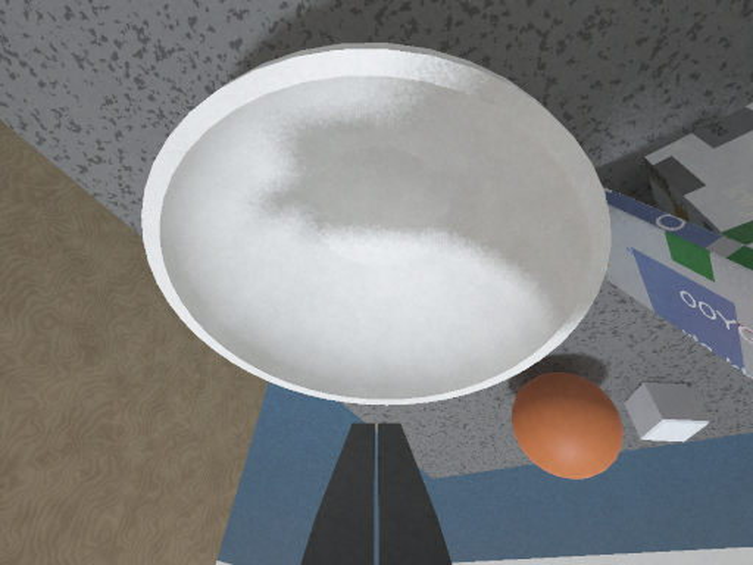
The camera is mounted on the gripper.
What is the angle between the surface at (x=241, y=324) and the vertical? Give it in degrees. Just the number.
15
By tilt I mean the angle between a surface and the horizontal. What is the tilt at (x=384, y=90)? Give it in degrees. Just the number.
47
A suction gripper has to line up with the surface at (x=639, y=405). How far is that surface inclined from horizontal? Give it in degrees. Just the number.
90
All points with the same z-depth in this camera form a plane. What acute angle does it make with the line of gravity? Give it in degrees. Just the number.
46
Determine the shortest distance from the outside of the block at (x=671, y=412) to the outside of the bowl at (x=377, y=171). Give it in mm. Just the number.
135
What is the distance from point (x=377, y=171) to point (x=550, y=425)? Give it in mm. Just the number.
156
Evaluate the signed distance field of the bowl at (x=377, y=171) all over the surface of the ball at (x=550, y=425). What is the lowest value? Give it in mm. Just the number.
67
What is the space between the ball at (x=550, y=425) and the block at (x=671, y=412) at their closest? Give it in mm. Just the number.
28
